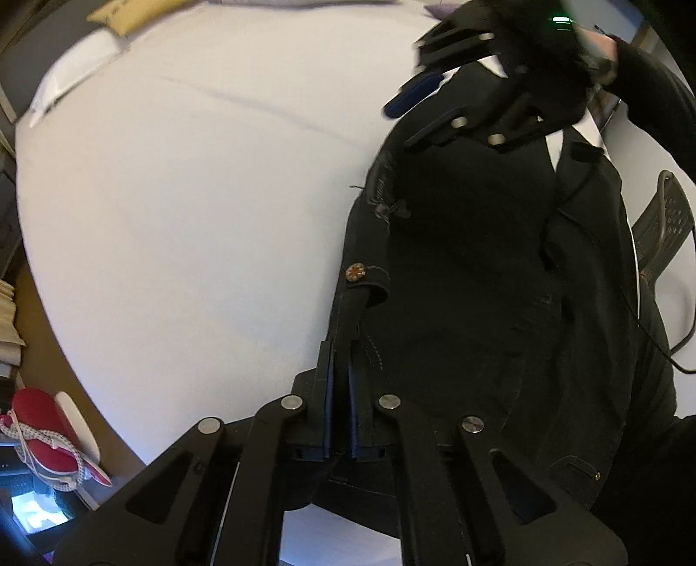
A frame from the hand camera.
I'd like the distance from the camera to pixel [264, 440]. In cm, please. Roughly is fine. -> 6
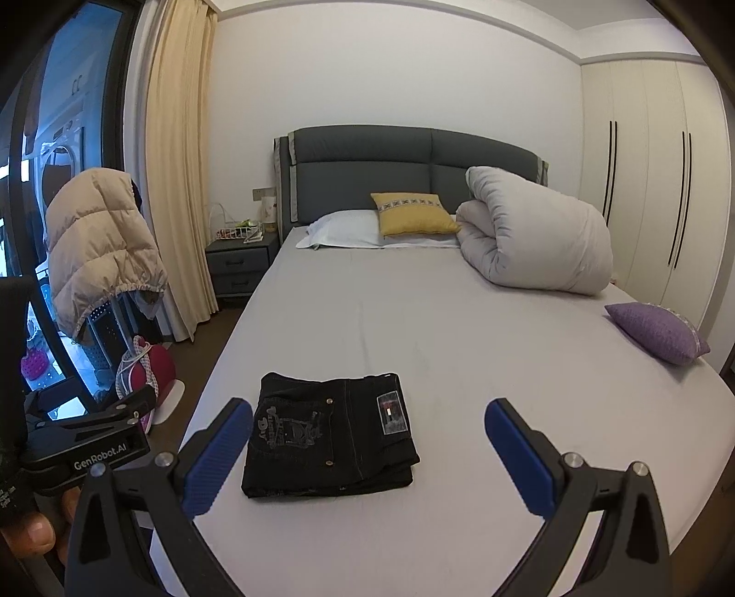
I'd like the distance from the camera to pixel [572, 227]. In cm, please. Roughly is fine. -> 80
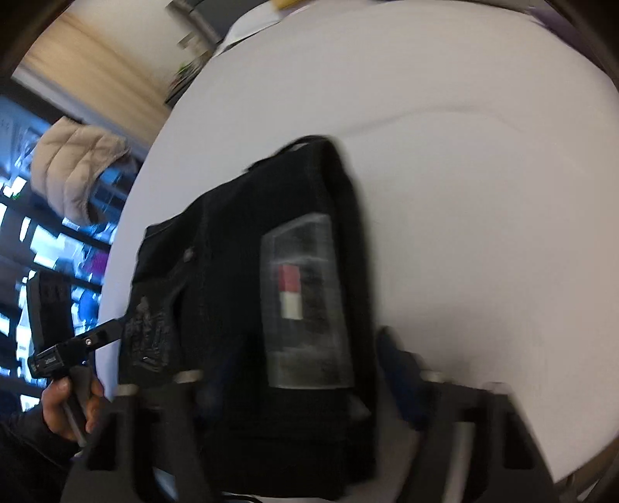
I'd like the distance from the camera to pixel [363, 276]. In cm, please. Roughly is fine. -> 12
